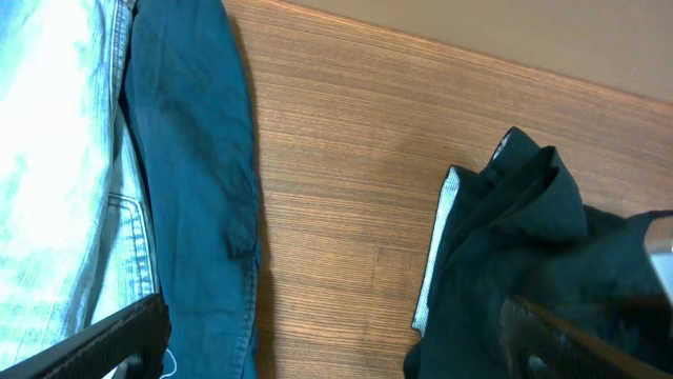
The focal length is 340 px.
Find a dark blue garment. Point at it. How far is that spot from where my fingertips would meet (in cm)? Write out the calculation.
Where the fingertips would meet: pixel (333, 311), depth ≈ 9.5 cm
Dark blue garment: pixel (187, 106), depth ≈ 32.6 cm
Ahead = object depth - fingertip depth = 32.6 - 9.5 = 23.1 cm
Right of the fingertips ≈ -14.2 cm
Down from the fingertips ≈ -11.3 cm
Total distance = sqrt(ahead^2 + right^2 + down^2) = sqrt(23.1^2 + (-14.2)^2 + (-11.3)^2) = 29.4 cm
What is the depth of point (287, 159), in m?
0.37
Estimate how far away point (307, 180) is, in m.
0.37
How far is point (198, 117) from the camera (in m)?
0.33
